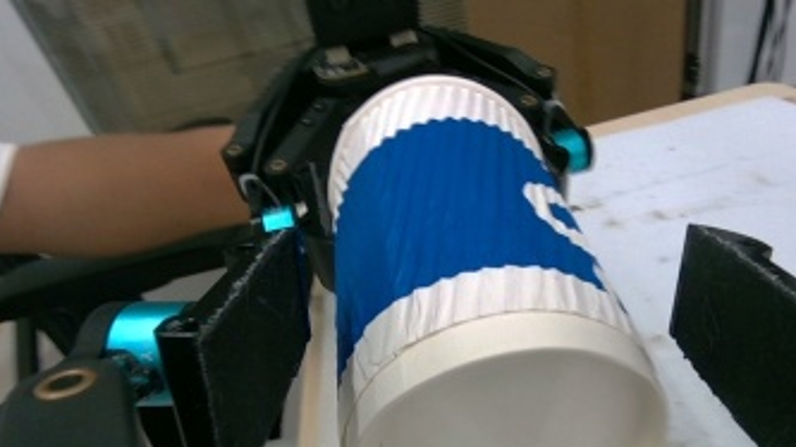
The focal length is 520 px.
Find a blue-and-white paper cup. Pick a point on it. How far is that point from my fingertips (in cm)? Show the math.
Where the fingertips would meet: pixel (490, 315), depth ~ 11.2 cm
Blue-and-white paper cup: pixel (503, 417), depth ~ 9.1 cm
Forward = object depth - fingertip depth = 9.1 - 11.2 = -2.1 cm
Right of the fingertips ~ 0.1 cm
Down from the fingertips ~ 1.7 cm
Distance = sqrt(forward**2 + right**2 + down**2) = sqrt((-2.1)**2 + 0.1**2 + 1.7**2) = 2.7 cm
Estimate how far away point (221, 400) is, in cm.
7.0
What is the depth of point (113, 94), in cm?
205.8
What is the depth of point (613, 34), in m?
1.774
